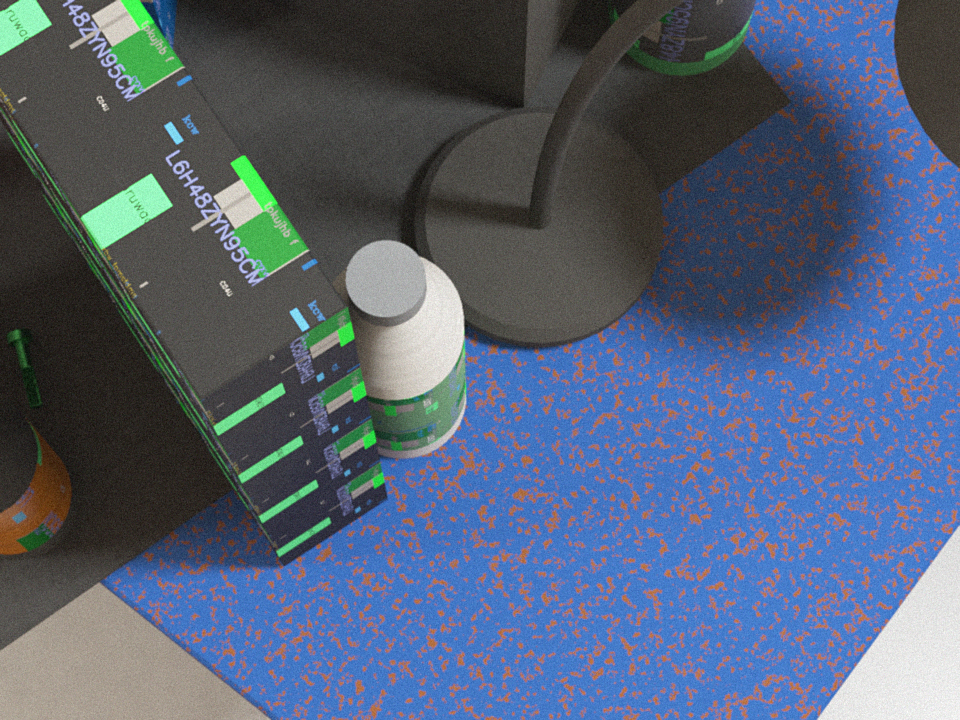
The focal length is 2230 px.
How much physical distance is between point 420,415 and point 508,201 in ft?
0.431

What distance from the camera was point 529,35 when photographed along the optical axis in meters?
0.959

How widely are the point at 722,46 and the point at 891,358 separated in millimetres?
162

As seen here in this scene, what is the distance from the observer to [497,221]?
3.299 ft

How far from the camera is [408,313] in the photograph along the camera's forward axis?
831 mm

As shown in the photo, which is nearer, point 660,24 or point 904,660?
point 660,24

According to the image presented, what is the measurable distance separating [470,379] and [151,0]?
22.0 cm

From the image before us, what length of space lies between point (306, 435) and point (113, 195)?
137 mm

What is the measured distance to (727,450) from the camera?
998 mm

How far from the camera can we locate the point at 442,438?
98.6cm

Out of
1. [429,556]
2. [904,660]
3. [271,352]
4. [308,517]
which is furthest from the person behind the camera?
[904,660]

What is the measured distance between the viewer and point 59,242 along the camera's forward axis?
1.023m

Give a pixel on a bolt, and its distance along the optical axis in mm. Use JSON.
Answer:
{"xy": [26, 364], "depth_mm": 998}

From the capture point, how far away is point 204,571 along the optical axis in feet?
3.229

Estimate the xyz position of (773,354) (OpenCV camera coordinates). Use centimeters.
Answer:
(13.3, -0.2, 101.0)

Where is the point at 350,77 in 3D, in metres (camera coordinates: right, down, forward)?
(-0.061, -0.132, 1.044)

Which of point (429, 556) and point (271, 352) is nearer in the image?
point (271, 352)

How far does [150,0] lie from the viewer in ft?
3.228
